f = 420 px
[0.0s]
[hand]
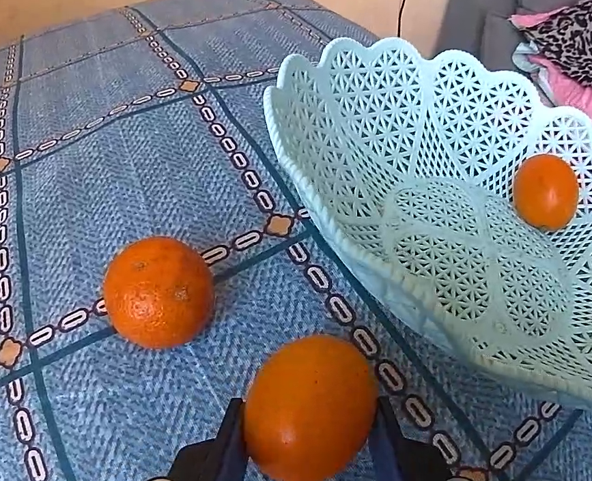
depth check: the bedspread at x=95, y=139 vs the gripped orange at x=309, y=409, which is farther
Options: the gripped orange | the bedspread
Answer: the bedspread
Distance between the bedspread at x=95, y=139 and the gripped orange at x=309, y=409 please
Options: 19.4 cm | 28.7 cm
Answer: 19.4 cm
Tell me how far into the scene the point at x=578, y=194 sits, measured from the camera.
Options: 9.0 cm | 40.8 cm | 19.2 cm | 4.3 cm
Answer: 19.2 cm
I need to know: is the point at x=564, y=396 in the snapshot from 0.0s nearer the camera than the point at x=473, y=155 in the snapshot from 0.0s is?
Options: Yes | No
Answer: Yes
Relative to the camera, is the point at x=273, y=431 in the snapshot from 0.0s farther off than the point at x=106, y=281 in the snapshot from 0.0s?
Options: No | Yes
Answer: No
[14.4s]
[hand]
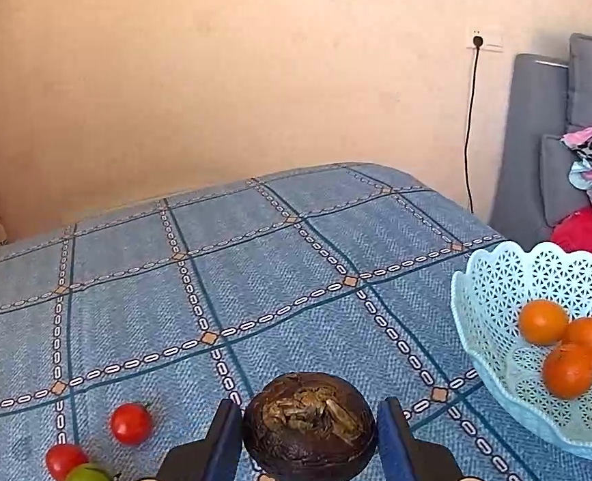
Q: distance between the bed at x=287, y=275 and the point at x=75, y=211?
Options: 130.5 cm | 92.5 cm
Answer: 92.5 cm
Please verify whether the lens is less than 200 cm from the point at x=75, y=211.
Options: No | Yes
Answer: Yes
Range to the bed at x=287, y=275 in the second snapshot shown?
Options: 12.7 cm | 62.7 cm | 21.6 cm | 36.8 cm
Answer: 36.8 cm
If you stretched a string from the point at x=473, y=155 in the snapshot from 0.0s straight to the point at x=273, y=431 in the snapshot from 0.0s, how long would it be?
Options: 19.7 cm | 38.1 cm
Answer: 19.7 cm
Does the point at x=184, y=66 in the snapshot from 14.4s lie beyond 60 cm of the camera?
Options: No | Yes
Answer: Yes
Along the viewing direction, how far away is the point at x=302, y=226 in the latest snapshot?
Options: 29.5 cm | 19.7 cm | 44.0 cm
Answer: 44.0 cm
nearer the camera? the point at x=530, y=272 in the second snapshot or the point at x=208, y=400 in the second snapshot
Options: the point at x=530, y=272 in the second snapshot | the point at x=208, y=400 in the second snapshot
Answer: the point at x=208, y=400 in the second snapshot
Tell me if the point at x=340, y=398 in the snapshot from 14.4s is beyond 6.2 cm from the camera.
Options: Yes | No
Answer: Yes
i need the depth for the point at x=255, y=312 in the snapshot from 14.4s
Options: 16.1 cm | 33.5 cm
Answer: 33.5 cm
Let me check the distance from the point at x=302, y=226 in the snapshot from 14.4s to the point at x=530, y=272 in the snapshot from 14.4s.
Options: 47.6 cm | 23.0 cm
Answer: 23.0 cm
